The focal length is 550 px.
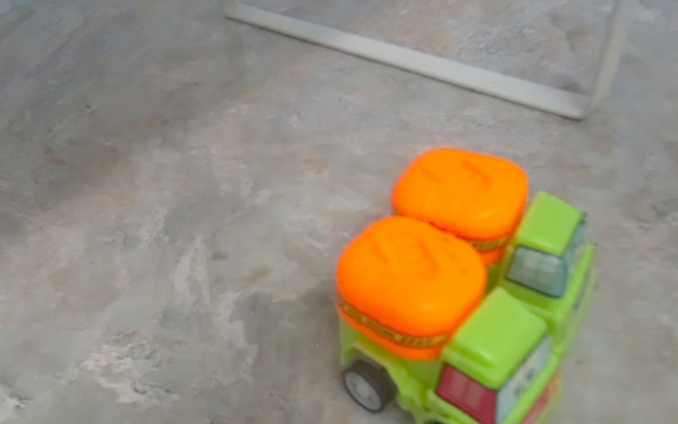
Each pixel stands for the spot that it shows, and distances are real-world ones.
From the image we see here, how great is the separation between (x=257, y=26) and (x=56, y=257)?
0.578 feet

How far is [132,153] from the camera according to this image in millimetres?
236

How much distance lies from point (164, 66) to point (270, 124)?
0.090 meters

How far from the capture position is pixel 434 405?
11.8 centimetres

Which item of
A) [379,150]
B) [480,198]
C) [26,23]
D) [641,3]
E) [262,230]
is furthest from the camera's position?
[26,23]

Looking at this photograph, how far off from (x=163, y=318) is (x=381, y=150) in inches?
4.05

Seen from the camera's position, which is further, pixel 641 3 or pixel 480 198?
pixel 641 3

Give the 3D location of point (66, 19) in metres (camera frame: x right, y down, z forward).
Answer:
(-0.179, -0.117, 0.364)

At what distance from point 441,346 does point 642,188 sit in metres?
0.107

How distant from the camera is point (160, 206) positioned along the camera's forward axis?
0.206m

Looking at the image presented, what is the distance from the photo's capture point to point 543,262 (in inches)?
5.21

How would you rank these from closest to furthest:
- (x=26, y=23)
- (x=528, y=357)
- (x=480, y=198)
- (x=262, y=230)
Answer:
(x=528, y=357) < (x=480, y=198) < (x=262, y=230) < (x=26, y=23)

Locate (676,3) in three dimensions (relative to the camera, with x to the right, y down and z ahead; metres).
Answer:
(0.137, -0.077, 0.282)

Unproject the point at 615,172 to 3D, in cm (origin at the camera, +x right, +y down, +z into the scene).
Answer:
(8.5, -0.9, 20.1)

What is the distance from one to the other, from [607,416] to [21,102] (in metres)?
0.290

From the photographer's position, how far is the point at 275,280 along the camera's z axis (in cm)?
17.2

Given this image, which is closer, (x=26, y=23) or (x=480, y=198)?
(x=480, y=198)

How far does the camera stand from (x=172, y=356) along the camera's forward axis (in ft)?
0.494

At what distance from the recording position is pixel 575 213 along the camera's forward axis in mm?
141

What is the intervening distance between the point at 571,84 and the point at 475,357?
160mm

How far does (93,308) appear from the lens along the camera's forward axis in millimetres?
167

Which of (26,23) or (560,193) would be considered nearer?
(560,193)

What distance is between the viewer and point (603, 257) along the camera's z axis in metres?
0.172
